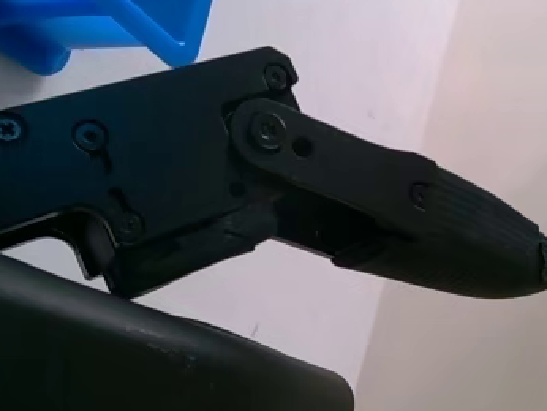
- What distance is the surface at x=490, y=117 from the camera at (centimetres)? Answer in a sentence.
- The camera sees the surface at x=490, y=117 at a depth of 74.6 cm.
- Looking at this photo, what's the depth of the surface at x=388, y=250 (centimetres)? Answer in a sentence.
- In this image, the depth of the surface at x=388, y=250 is roughly 9.9 cm.
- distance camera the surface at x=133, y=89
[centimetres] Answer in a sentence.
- The photo places the surface at x=133, y=89 at a depth of 8.7 cm.
